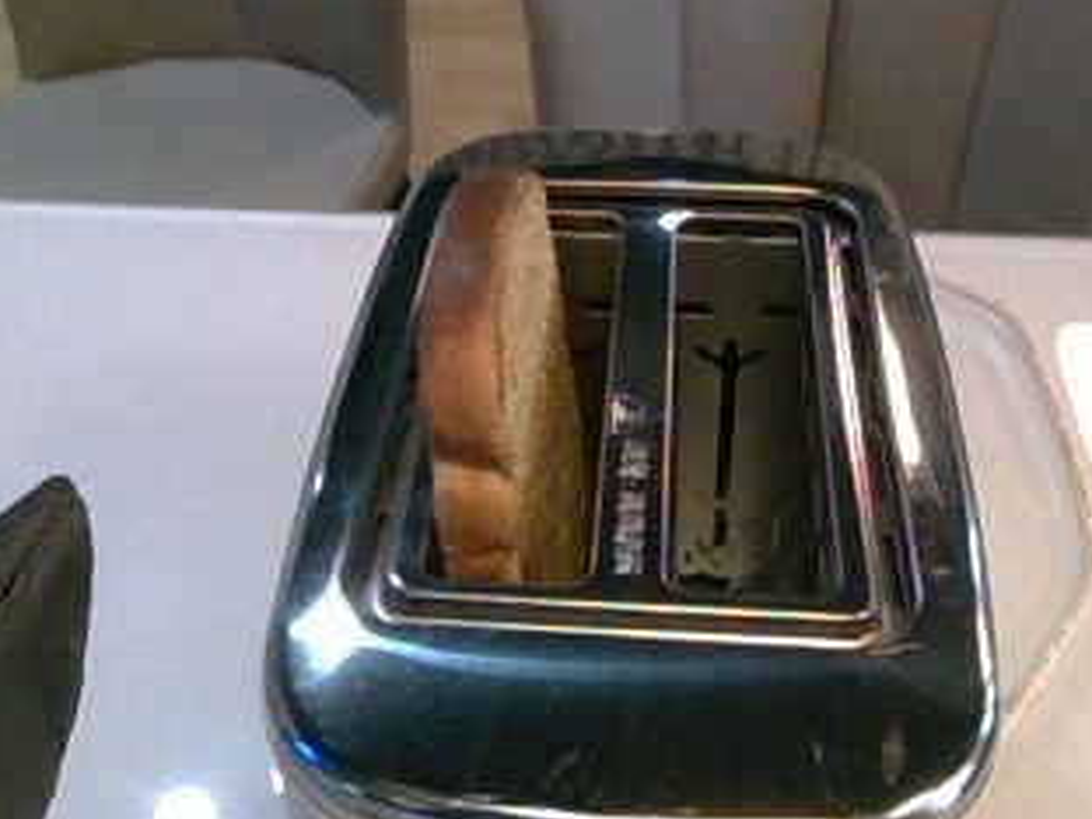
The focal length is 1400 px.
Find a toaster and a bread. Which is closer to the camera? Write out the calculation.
Toaster: pixel (635, 806), depth ≈ 25.5 cm
Bread: pixel (495, 383), depth ≈ 30.6 cm
Comparison: 25.5 < 30.6
Closer: toaster
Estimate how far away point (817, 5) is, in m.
1.100
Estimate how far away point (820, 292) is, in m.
0.382
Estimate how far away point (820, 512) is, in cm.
32.2
